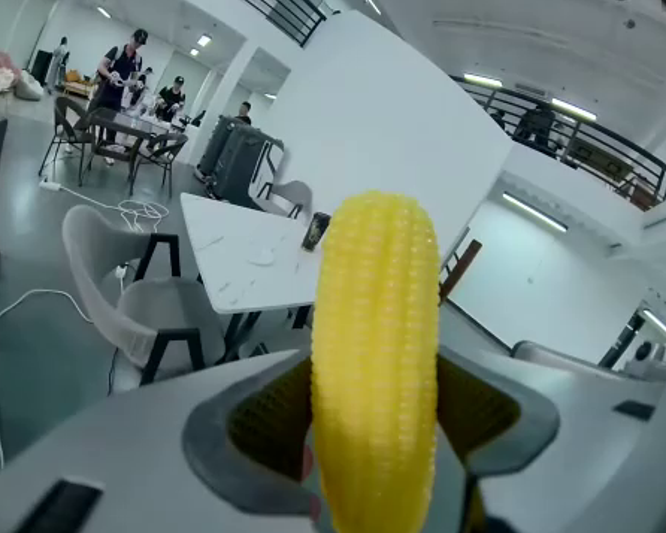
Do you think the corn cob seen at (374, 368) or the spot at pixel (291, 176) is closer to the camera?
A. the spot at pixel (291, 176)
B. the corn cob seen at (374, 368)
Answer: B
Guess how far the spot at pixel (391, 306) is from the lens.
A. 15cm
B. 8cm
Answer: B
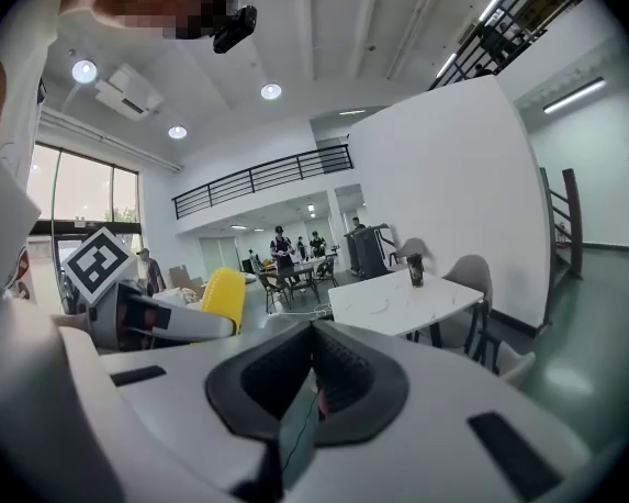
Do you think the spot at pixel (346, 257) or the corn cob seen at (223, 295) is closer to the camera?
A. the spot at pixel (346, 257)
B. the corn cob seen at (223, 295)
Answer: B
Guess how far the spot at pixel (363, 291) is from the lens.
A. 286cm
B. 174cm
C. 65cm
D. 107cm
Answer: D
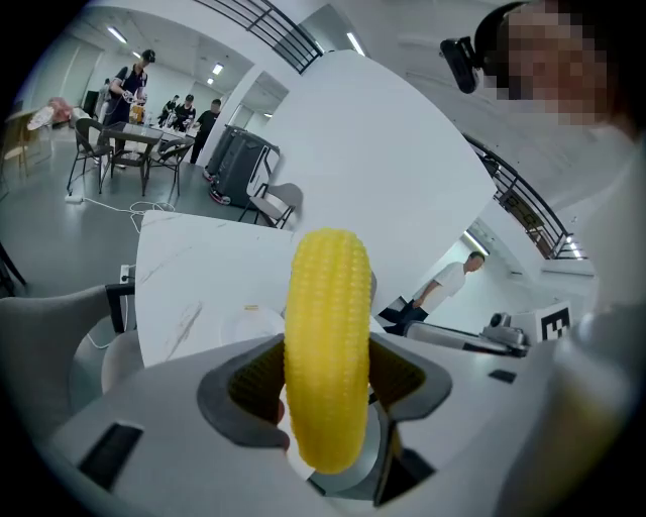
Do you think the spot at pixel (287, 275) or the spot at pixel (459, 317) is closer to the camera?
A. the spot at pixel (287, 275)
B. the spot at pixel (459, 317)
Answer: A
Guess how far the spot at pixel (325, 213) is from the lens.
A. 174cm
B. 93cm
C. 27cm
D. 50cm
Answer: A
